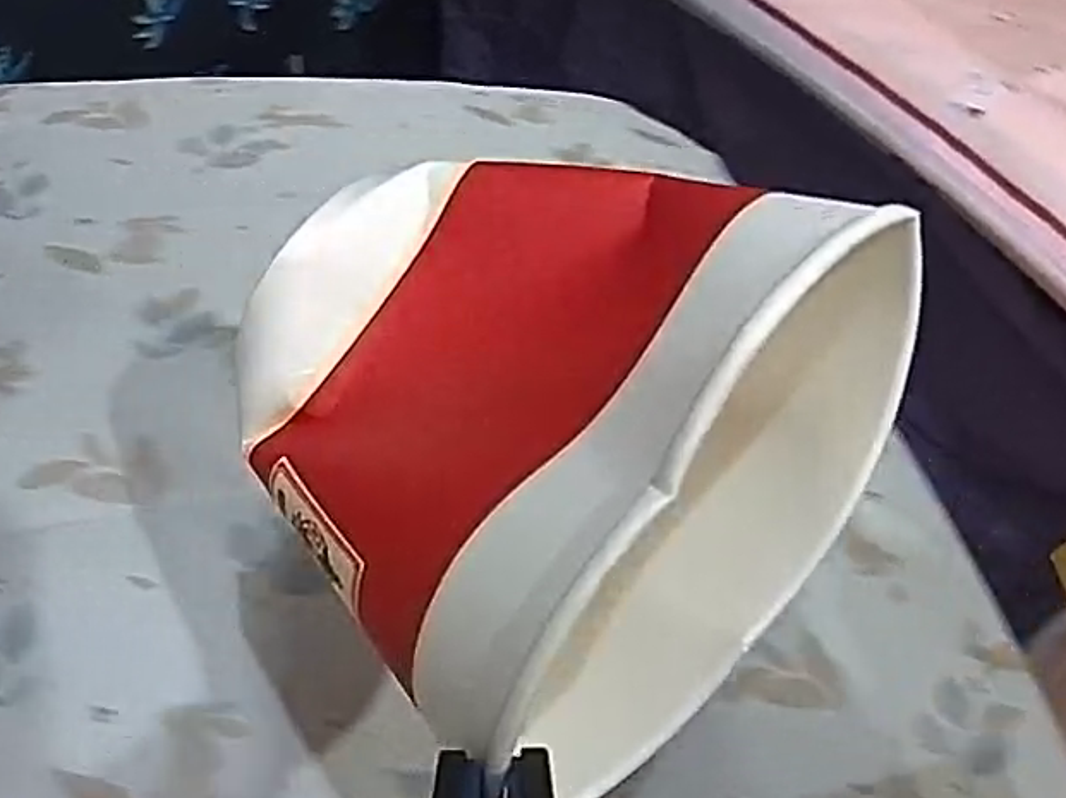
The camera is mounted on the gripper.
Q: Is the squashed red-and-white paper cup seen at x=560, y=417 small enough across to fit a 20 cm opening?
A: yes
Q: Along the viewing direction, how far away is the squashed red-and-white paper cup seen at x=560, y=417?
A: about 12.0 cm
